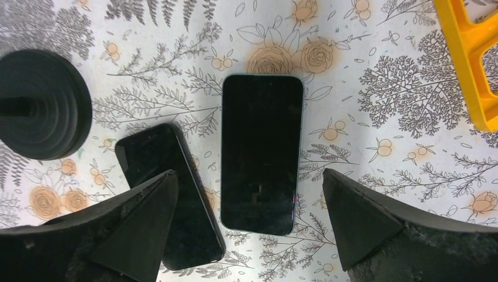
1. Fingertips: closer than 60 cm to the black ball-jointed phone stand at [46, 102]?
yes
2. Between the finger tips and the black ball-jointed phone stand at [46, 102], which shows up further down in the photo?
the finger tips
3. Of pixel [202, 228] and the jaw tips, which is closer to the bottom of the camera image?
pixel [202, 228]
